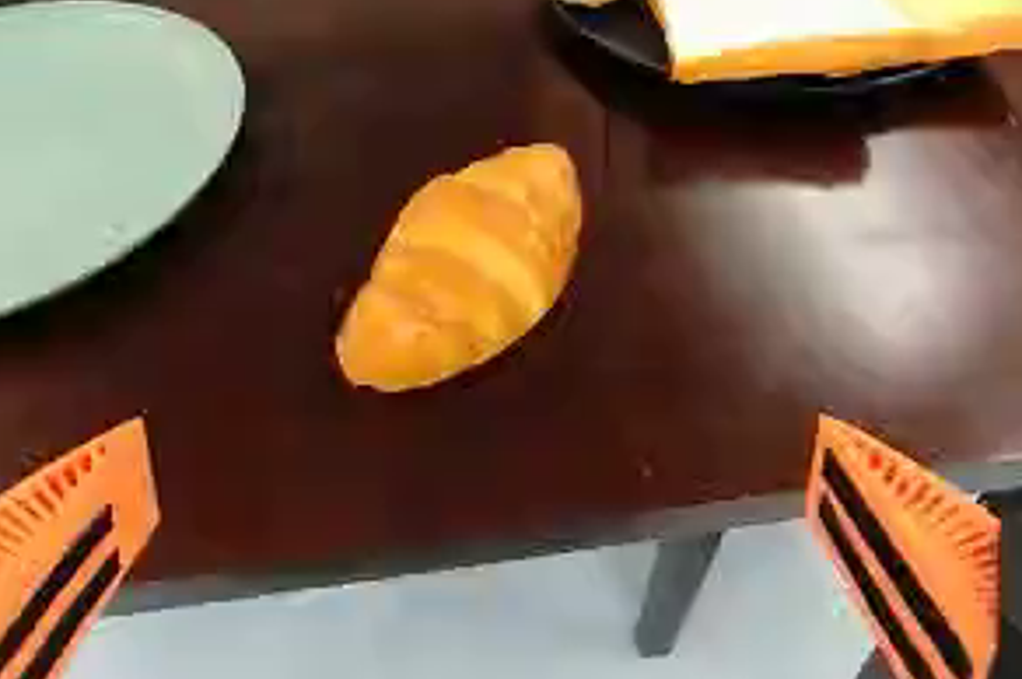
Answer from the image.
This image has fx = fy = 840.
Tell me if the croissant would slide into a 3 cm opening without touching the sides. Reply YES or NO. NO
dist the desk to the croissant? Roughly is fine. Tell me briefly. About 15 cm, straight-line.
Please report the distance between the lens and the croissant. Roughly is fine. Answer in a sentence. The depth is 30 cm.
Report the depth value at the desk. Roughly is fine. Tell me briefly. Depth: 34 cm.
